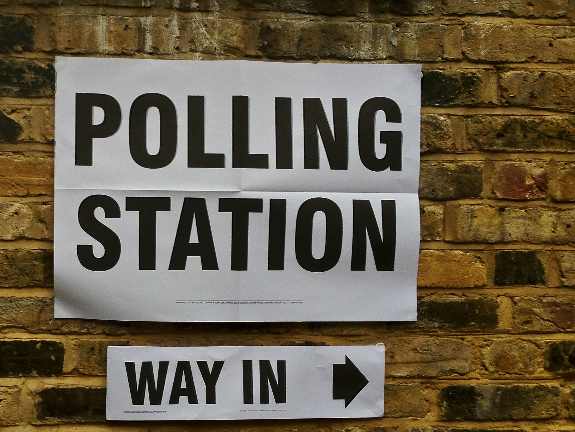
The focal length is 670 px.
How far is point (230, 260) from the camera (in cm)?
111.0
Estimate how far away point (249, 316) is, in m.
1.11
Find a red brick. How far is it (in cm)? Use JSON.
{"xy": [520, 181], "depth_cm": 113.7}
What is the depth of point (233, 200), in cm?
110.8
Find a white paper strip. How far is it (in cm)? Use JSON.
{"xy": [244, 382], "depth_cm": 112.4}
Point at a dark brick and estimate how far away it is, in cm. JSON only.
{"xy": [498, 401], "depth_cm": 114.7}
